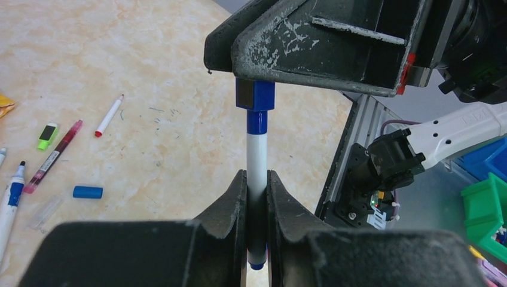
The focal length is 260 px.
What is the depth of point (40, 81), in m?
0.383
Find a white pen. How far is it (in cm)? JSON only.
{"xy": [257, 152], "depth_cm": 11.0}
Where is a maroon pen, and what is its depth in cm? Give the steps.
Location: (54, 156)
Opposite edges: (26, 192), (82, 121)
Size in the image = √((82 − 26)² + (192 − 121)²) = 90 px
Actual size ≈ 11.4 cm
Depth = focal length × actual size ÷ size in the image = 260 × 11.4 ÷ 90 = 32.9 cm
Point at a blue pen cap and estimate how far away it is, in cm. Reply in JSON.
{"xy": [255, 95], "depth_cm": 9.9}
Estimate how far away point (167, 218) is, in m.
0.360
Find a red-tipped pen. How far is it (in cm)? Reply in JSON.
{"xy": [109, 115], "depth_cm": 39.3}
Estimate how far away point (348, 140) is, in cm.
59.0
